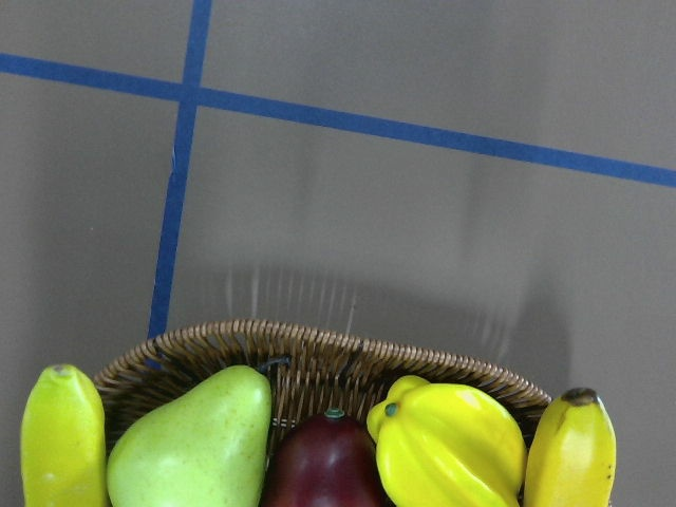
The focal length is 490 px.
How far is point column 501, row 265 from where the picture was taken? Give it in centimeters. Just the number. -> 29
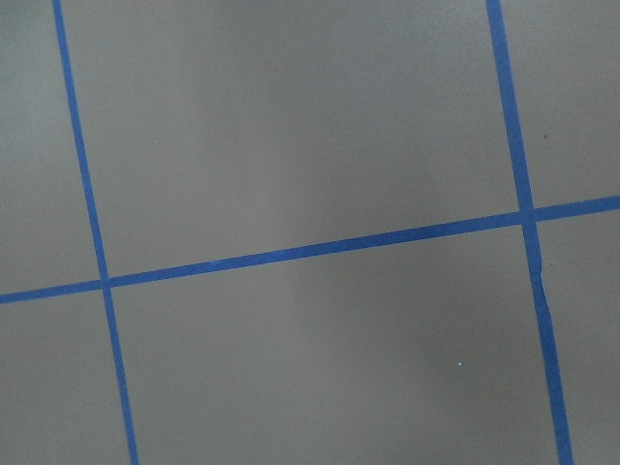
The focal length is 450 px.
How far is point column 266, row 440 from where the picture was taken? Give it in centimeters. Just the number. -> 41
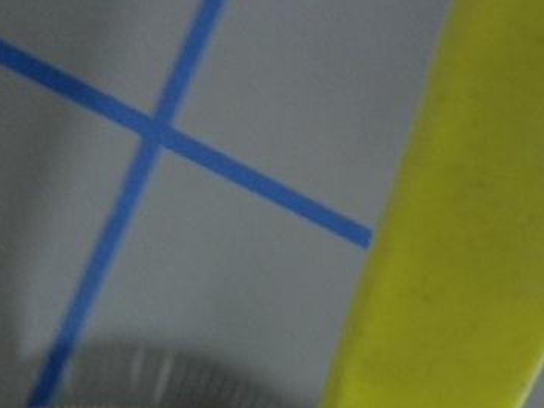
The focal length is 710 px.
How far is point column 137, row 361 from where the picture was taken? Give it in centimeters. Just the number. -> 37
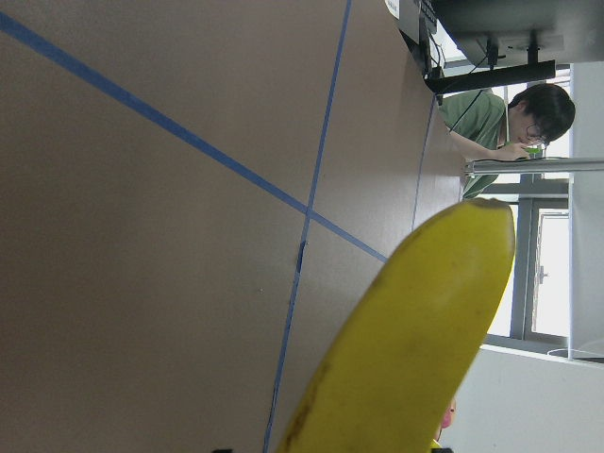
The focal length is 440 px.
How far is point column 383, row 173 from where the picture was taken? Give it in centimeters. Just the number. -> 74
